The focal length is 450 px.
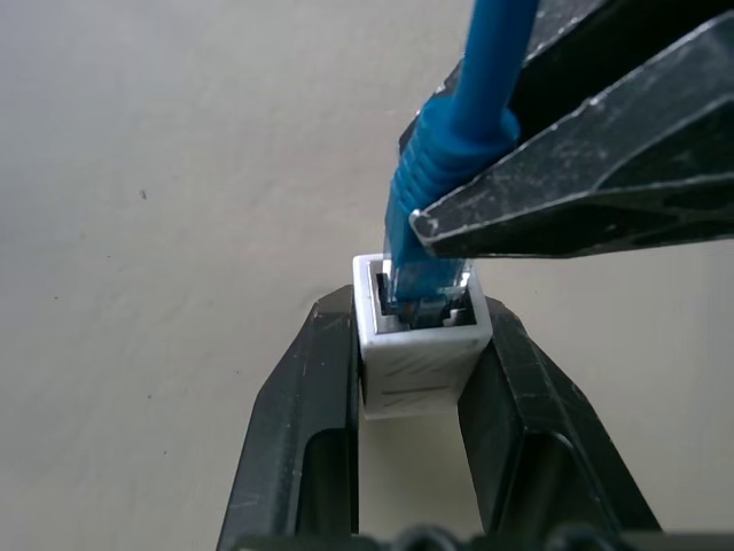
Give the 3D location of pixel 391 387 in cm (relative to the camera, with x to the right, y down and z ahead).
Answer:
(0.5, 2.0, 8.3)

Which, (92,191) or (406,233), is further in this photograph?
(92,191)

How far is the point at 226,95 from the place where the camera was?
0.12 m

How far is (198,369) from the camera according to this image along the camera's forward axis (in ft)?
0.32

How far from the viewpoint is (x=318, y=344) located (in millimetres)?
74

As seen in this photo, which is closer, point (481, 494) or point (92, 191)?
point (481, 494)

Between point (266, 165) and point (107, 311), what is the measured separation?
0.167 feet

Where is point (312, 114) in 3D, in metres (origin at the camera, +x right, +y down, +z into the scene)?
(-0.015, -0.044, 0.123)

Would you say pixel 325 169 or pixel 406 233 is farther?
pixel 325 169

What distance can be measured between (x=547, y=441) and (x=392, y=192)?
40mm

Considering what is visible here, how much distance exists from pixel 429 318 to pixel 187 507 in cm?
6.4

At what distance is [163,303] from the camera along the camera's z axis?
101 mm

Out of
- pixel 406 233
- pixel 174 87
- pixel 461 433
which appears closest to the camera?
pixel 406 233

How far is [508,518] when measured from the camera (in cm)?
6.7

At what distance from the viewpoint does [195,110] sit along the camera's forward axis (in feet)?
0.38

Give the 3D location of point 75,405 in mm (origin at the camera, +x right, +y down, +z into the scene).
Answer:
(-60, 27, 92)

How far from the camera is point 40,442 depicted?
0.294 ft

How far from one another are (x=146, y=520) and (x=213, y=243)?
6.0 cm

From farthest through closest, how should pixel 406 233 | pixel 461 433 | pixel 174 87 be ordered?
1. pixel 174 87
2. pixel 461 433
3. pixel 406 233

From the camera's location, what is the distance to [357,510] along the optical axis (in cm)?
6.8

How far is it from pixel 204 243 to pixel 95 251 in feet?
0.08

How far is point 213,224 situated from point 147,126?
3.1 cm

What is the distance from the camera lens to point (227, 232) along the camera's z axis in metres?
0.11
